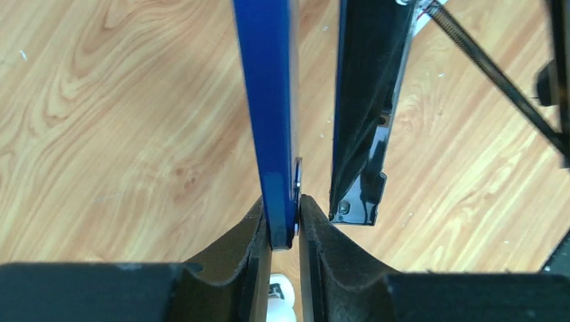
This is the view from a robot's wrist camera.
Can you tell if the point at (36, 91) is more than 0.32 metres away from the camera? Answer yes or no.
No.

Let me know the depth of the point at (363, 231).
0.260 metres.

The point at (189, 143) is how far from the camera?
I'd say 0.245 metres.

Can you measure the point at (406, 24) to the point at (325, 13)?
That's roughly 0.183 metres.

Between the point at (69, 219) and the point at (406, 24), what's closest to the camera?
I'd say the point at (406, 24).

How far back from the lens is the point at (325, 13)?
The point at (325, 13) sits about 0.243 metres away.

